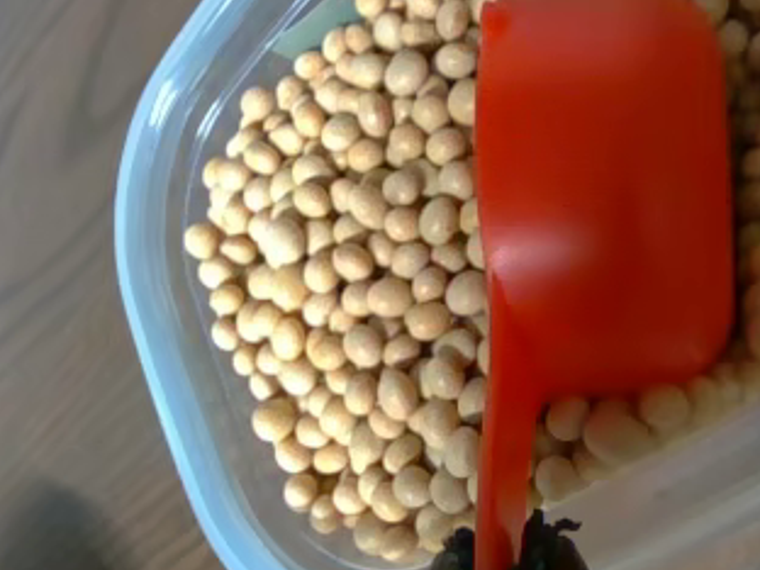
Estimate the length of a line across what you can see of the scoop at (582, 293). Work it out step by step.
Actual span ≈ 3.1 cm
Edge pixels: (488, 293), (731, 293)
Span in the image = 731 - 488 = 243 px
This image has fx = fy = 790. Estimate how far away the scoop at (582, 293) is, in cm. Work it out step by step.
Depth = focal length · actual span / span in the image = 790 · 3.1 / 243 = 10.1 cm
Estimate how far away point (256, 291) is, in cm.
14.6
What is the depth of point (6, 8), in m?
0.34
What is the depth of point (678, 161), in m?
0.10
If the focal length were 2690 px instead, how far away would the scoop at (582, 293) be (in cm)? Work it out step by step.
Depth = focal length · actual span / span in the image = 2690 · 3.1 / 243 = 34.3 cm
